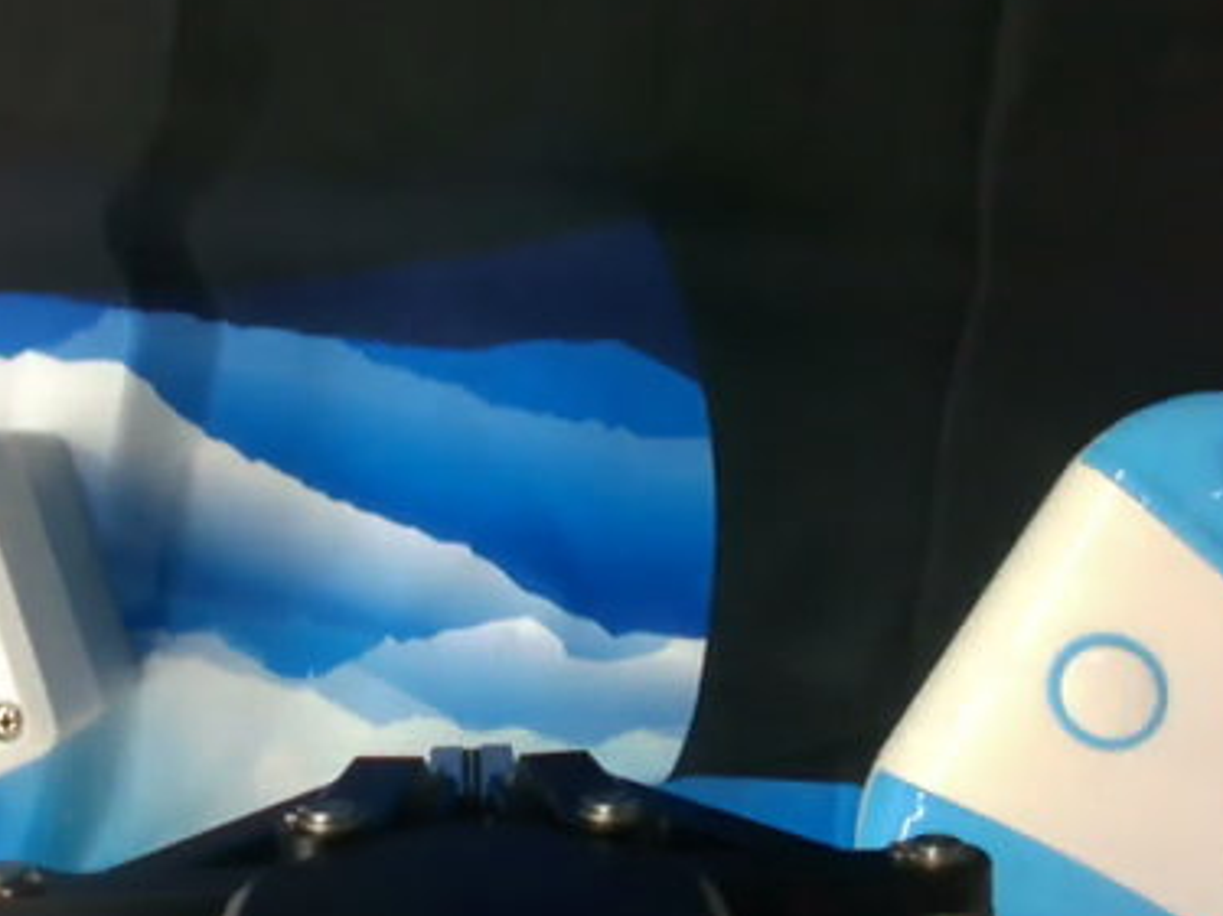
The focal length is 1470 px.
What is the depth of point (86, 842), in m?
0.372
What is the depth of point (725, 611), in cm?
37.5
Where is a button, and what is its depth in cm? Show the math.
Position in the image: (1110, 692)
Opposite edges: (1051, 692), (1165, 692)
Size in the image = 1165 - 1051 = 114 px
Actual size ~ 2.5 cm
Distance = focal length * actual size / size in the image = 1470 * 2.5 / 114 = 32.2 cm
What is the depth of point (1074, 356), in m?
0.378
